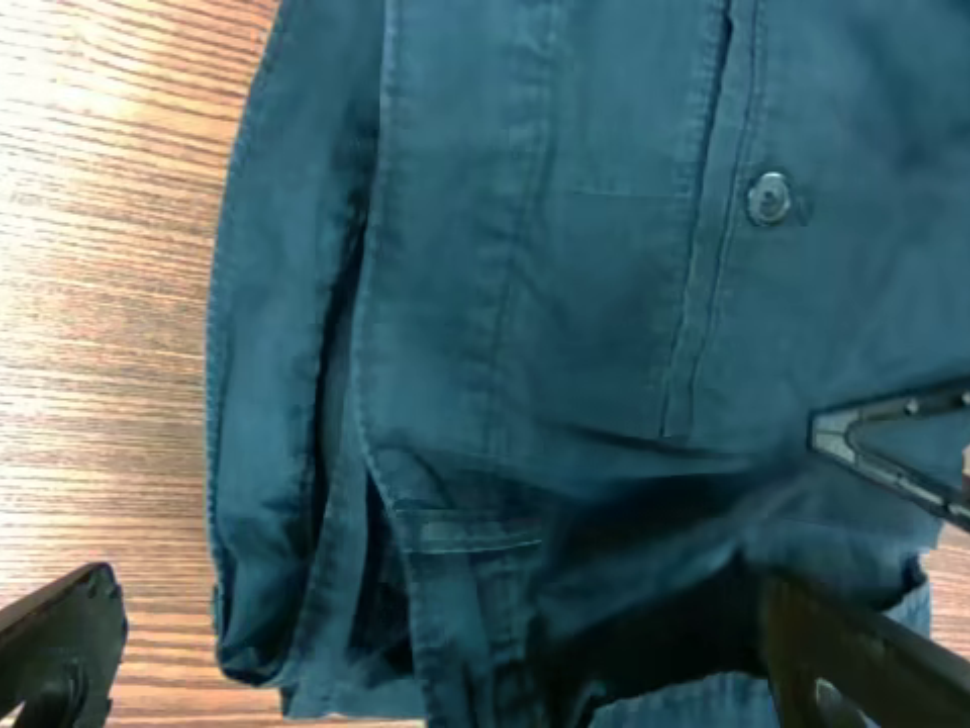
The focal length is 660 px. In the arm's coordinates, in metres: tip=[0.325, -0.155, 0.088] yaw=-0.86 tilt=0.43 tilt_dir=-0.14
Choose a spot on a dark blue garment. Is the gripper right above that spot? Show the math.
Dark blue garment: pixel (621, 225)
Spot straight below the gripper: (335, 431)
Error right in the image ≈ 0.091 m
Error up in the image ≈ 0.058 m
Image right, in the arm's axes = (cos(yaw), sin(yaw)) = (cos(-0.86), sin(-0.86)) = (0.652, -0.758)
Image up, in the arm's axes = (-sin(yaw), cos(yaw)) = (0.758, 0.652)
Move = error right * image right + error up * image up = 0.091 * (0.652, -0.758) + 0.058 * (0.758, 0.652) = (0.103, -0.031) m
Goal = tip + move = (0.325, -0.155) + (0.103, -0.031) = (0.428, -0.186) m
Length of the move = sqrt(0.103^2 + (-0.031)^2) = 0.108 m
Lined up (within 0.02 m)? 0.108 >= 0.02, so no
